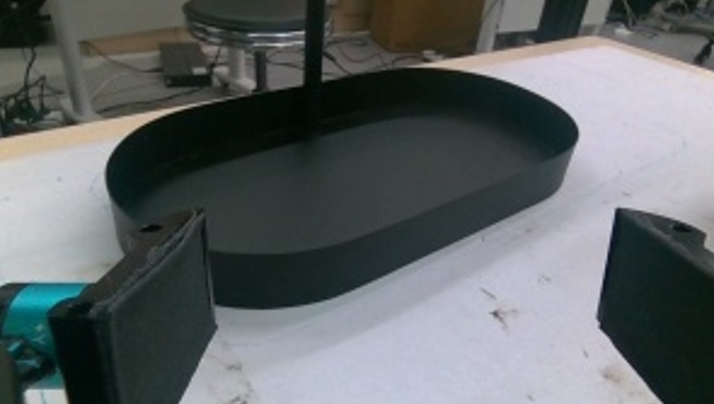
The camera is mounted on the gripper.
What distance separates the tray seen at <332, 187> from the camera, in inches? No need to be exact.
12 in, roughly.
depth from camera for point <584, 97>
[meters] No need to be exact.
Depth: 0.49 m.
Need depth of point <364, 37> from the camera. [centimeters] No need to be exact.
It's 284 cm away.
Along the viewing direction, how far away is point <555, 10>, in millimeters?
The camera is 1400 mm from point <555, 10>.
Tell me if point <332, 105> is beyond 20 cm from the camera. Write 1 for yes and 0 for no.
1
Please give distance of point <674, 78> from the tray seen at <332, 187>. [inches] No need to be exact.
About 18 in, straight-line.
